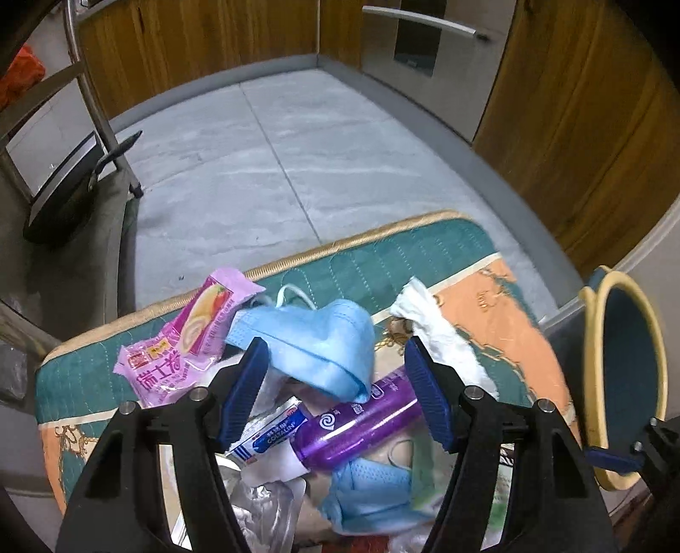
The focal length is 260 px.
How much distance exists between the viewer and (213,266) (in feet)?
1.538

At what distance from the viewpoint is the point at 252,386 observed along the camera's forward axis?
0.090 meters

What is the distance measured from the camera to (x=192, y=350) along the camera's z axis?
5.57 inches

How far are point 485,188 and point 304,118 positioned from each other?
615 mm

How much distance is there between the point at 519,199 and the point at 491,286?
440 millimetres

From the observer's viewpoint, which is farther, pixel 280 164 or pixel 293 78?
pixel 293 78

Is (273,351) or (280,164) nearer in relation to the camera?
(273,351)

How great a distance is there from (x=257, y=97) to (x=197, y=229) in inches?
29.88

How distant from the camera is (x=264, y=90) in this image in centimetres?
91.5

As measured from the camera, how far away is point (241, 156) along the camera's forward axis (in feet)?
2.116

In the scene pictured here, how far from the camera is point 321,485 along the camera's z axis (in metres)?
0.123

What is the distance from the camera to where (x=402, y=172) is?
620 millimetres

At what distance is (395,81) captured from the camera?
664 mm

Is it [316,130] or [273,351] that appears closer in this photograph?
[273,351]

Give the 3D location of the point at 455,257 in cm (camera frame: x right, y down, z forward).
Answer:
(9.9, -1.9, 20.4)

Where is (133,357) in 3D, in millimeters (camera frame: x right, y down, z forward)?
(-135, 51, 129)

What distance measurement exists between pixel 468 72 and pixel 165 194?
0.835 meters

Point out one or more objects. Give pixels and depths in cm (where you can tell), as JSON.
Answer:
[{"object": "metal rack", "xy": [101, 121]}, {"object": "blue face mask", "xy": [315, 345], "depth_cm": 12.1}, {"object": "toothpaste tube", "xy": [268, 434], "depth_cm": 12.5}, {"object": "pink snack wrapper", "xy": [187, 340], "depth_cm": 14.6}, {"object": "white tissue", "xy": [438, 328], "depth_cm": 15.0}, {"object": "purple bottle", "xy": [357, 426], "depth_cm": 12.1}]
